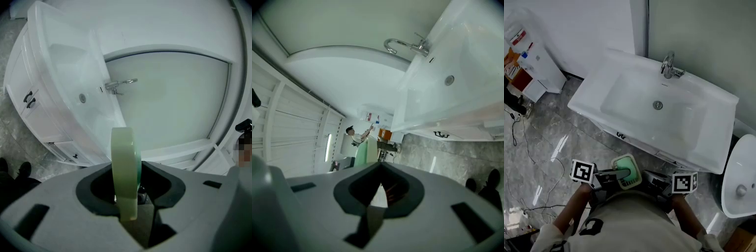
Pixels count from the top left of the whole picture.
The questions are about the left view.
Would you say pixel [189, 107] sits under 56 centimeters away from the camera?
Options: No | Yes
No

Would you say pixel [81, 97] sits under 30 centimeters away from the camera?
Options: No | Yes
No

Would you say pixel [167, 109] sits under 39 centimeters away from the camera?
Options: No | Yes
No

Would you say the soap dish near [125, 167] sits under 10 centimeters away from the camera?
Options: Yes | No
Yes

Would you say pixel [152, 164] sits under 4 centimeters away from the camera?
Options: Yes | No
No

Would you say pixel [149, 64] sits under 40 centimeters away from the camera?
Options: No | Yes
No

